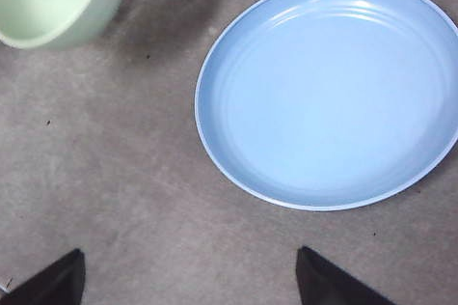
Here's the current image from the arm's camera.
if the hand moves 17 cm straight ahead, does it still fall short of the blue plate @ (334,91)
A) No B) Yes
B) Yes
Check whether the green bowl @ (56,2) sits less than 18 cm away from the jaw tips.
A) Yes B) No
B) No
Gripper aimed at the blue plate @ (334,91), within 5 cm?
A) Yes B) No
B) No
